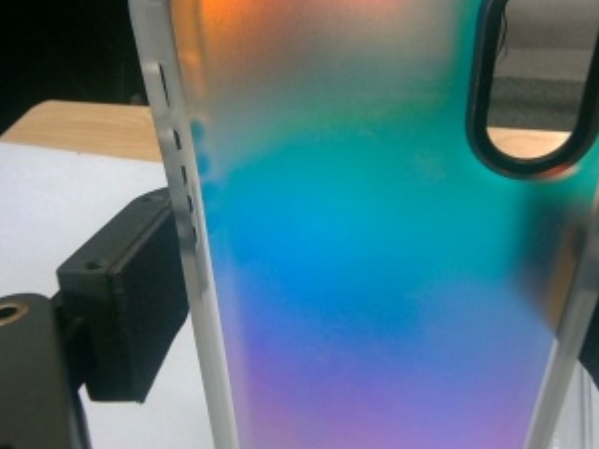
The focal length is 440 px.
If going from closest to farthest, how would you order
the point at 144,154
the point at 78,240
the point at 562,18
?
1. the point at 78,240
2. the point at 144,154
3. the point at 562,18

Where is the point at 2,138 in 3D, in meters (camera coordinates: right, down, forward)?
(-0.391, -0.114, 0.593)

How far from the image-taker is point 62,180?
45.3cm

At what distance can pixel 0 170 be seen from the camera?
1.632 feet

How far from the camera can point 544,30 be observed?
128.1cm

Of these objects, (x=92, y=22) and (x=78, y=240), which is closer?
(x=78, y=240)

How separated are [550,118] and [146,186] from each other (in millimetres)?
1199

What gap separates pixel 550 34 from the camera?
128.0 cm

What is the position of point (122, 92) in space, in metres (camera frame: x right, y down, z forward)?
(-0.603, -0.452, 1.513)

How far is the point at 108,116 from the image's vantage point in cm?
54.9

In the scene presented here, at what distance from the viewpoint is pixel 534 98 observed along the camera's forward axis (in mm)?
1262

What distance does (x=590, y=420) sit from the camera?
20.0 cm

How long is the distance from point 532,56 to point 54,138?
4.640ft

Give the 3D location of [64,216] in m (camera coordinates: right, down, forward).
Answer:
(-0.217, -0.008, 0.415)

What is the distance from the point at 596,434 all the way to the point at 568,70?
141.7 cm

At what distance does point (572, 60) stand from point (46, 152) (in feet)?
4.797

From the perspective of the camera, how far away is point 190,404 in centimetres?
26.9

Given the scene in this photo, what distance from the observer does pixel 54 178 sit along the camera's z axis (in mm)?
458

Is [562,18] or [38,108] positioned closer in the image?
[38,108]

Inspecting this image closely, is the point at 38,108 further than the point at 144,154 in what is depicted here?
Yes

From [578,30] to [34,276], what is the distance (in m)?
1.501

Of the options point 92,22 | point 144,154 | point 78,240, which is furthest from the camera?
point 92,22
